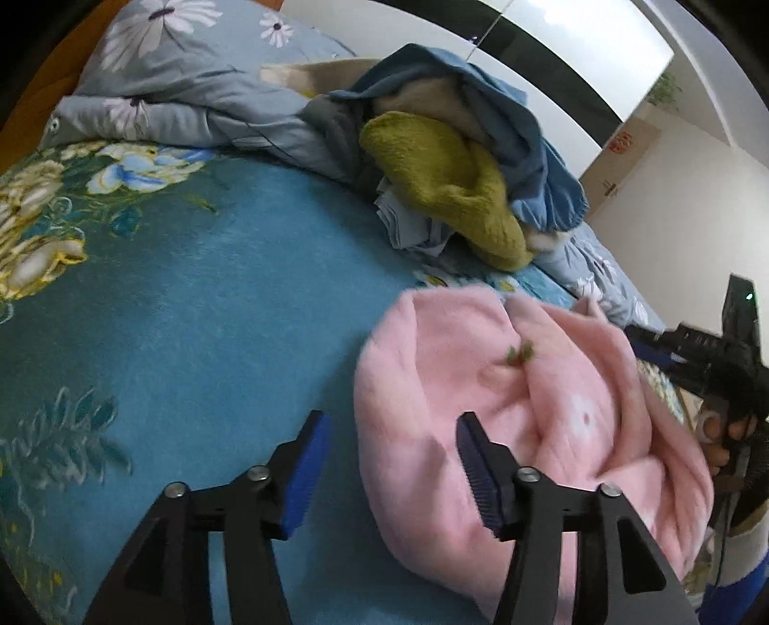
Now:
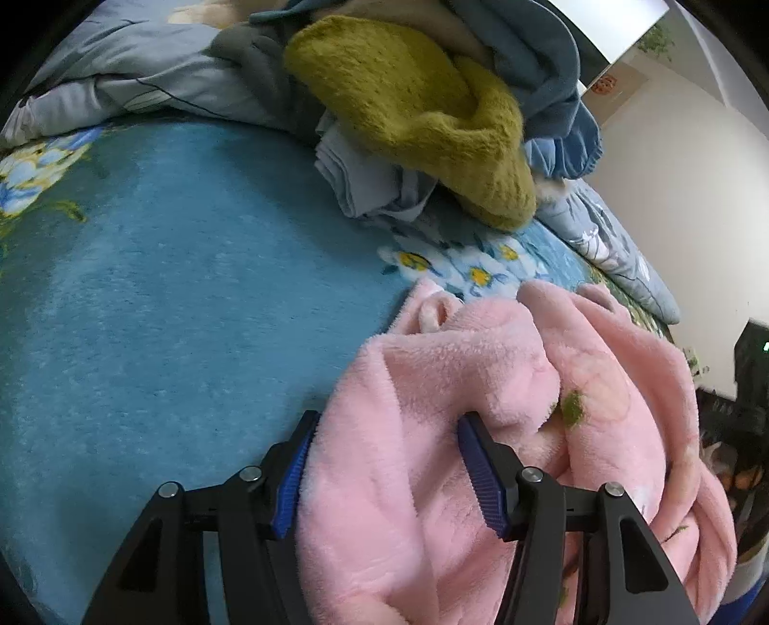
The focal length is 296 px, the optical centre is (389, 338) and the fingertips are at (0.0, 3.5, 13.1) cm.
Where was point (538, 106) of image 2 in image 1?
[519, 176]
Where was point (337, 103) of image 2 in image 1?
[394, 175]
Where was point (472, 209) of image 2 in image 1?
[478, 252]
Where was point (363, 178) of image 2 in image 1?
[407, 224]
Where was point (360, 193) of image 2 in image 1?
[404, 234]
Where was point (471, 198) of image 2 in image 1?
[473, 240]
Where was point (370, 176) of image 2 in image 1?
[412, 223]
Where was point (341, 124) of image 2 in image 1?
[394, 188]
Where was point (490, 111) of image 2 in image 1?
[483, 183]
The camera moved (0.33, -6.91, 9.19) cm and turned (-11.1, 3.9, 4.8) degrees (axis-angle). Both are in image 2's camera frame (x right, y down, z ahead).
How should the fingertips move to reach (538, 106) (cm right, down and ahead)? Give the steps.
Match in image 1: (519, 176)
Lens distortion: too large to triangulate
Estimated depth: about 12.9 cm
Right of the camera: about 9.7 cm
Down from the camera: about -15.2 cm
Offset = (right, down, depth) - fingertips = (9.7, -15.2, 12.9) - (0.0, 3.5, 13.1) = (9.7, -18.7, -0.2) cm
Between the fingers? no
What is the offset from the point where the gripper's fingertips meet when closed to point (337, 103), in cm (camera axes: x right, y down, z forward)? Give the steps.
Match in image 1: (394, 175)
Lens distortion: too large to triangulate
Estimated depth: about 13.0 cm
Right of the camera: about -3.0 cm
Down from the camera: about -13.7 cm
Offset = (right, down, depth) - fingertips = (-3.0, -13.7, 13.0) - (0.0, 3.5, 13.1) = (-3.0, -17.2, -0.1) cm
Between the fingers? no
